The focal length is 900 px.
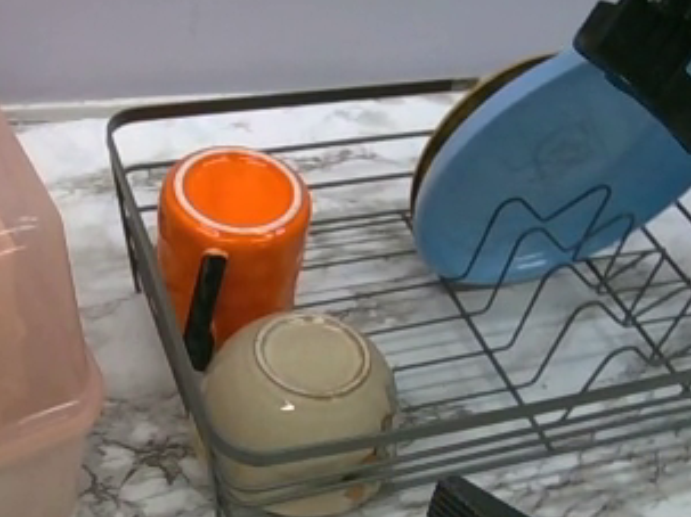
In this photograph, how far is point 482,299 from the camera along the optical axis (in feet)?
2.06

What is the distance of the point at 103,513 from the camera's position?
449 mm

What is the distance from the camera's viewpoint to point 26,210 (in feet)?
1.03

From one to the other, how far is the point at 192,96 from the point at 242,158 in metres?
0.26

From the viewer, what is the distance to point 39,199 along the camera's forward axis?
319mm

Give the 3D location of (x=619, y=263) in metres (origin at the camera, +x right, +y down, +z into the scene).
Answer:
(0.194, 0.006, 0.686)

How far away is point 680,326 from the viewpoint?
64.5 cm

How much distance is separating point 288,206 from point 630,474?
0.841 ft

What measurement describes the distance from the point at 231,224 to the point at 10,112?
31.0 cm

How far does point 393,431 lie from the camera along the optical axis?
44.0cm

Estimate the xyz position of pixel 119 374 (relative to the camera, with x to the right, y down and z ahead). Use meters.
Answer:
(-0.135, 0.069, 0.519)

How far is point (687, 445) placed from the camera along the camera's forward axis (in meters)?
0.57

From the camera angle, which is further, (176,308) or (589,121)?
(589,121)

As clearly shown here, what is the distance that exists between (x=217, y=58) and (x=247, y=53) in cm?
2.4

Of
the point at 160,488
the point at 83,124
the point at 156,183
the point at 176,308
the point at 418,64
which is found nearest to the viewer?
the point at 160,488

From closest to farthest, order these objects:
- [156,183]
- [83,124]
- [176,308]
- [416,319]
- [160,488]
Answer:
[160,488], [176,308], [416,319], [156,183], [83,124]

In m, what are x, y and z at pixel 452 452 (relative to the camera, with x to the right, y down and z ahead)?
(0.062, 0.113, 0.526)

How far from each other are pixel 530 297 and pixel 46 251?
1.303ft

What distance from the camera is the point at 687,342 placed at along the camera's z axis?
0.64 metres

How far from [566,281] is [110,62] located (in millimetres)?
380

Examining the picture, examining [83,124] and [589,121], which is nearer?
[589,121]

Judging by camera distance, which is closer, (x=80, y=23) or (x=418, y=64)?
(x=80, y=23)

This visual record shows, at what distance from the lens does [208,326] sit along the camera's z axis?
0.47 m
